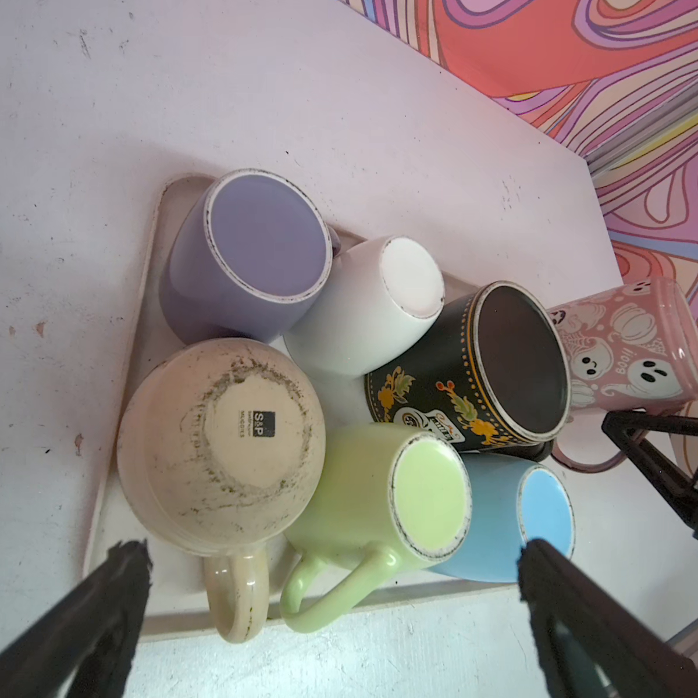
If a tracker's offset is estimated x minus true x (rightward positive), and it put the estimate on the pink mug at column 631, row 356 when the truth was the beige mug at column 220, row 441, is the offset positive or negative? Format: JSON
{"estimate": "positive"}
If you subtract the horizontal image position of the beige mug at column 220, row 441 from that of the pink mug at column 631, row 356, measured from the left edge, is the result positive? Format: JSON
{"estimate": "yes"}
